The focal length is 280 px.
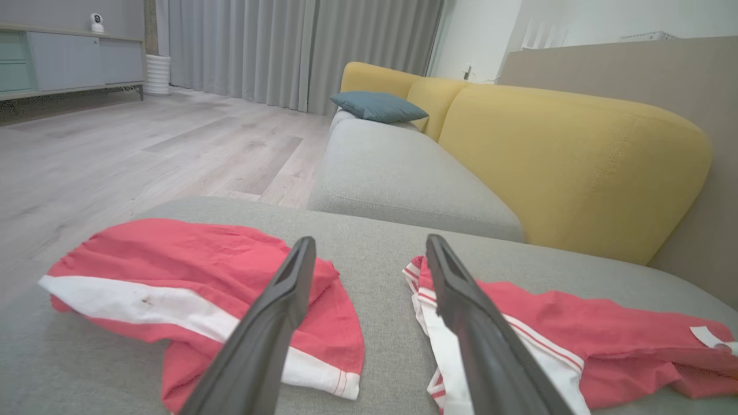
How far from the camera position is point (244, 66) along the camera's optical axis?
329.4 cm

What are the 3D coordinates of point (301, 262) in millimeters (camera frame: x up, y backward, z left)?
(-13, -87, 21)

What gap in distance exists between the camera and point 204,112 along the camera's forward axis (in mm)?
2478

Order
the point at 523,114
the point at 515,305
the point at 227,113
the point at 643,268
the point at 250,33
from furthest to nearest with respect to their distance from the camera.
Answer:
the point at 250,33 > the point at 227,113 > the point at 523,114 > the point at 643,268 > the point at 515,305

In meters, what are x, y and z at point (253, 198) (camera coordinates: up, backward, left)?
(0.095, -1.244, 0.510)

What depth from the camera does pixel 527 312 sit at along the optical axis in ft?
0.912

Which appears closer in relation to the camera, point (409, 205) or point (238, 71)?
point (409, 205)

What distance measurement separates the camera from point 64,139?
138.8 cm

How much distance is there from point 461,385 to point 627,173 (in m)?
0.656

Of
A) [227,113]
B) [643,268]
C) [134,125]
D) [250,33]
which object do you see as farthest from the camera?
[250,33]

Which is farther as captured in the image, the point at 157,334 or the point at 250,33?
the point at 250,33

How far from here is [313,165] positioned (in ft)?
5.940

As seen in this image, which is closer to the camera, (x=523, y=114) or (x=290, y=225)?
(x=290, y=225)

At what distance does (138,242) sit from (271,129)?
2.423 m

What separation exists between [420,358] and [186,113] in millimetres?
2778

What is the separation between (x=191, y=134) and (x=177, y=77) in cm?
215.7

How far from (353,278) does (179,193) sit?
114.8cm

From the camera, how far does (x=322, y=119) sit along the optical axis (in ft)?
11.090

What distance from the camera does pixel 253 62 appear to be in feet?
10.840

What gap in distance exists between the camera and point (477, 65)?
2.018 meters

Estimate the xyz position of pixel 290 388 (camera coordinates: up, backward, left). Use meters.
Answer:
(-0.126, -0.209, 0.059)

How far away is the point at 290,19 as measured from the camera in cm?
312.7

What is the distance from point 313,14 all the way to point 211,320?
12.517ft
